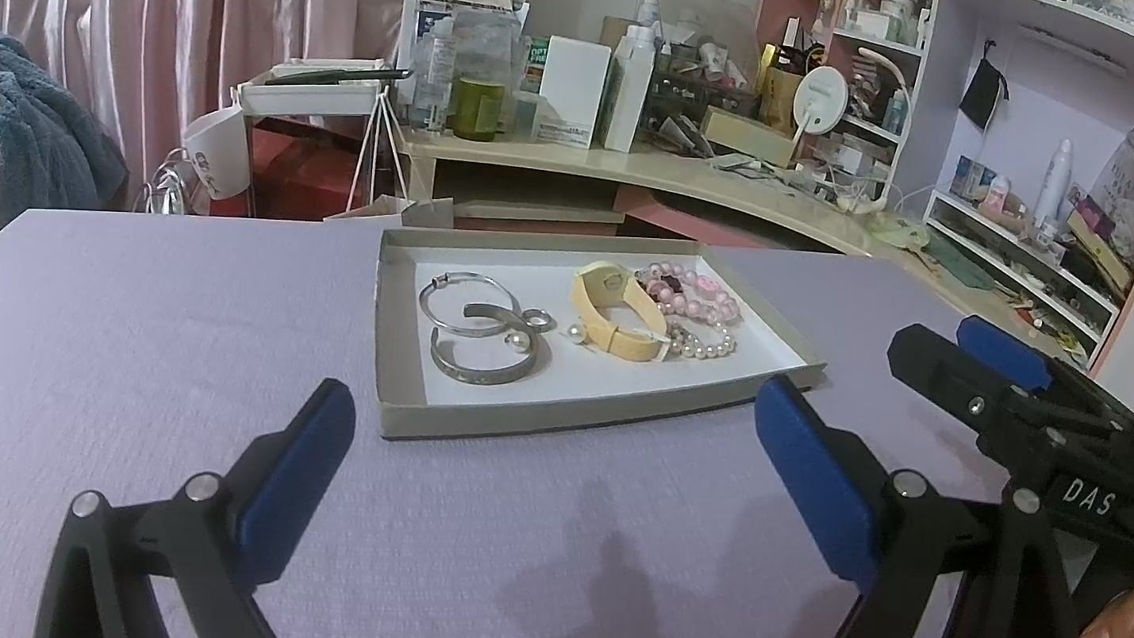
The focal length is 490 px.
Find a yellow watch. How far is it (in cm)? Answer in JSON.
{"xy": [600, 284], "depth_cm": 35.5}
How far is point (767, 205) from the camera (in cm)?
78.6
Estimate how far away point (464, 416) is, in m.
0.22
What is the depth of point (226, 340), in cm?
24.9
